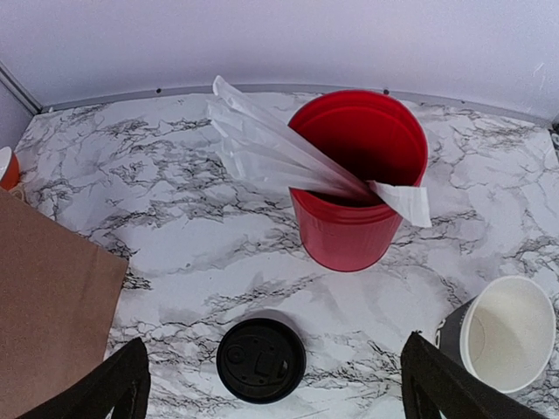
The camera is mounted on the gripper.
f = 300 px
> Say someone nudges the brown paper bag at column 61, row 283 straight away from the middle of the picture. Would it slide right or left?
Left
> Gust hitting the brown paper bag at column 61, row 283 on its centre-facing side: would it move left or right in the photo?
Left
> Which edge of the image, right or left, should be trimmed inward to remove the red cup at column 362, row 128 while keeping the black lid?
Right
